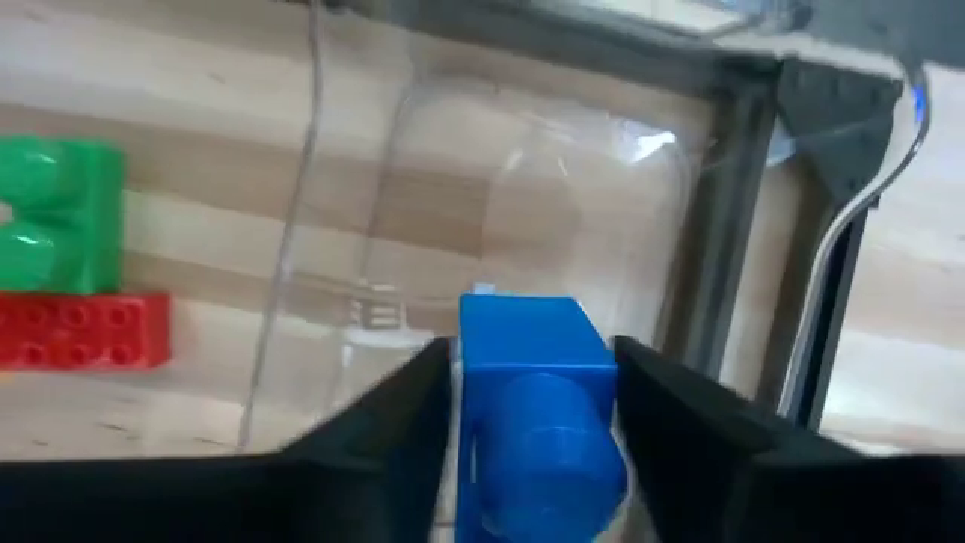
The gripper's remaining advance to be level with the open tub at pixel [498, 240] is 13.0 centimetres.
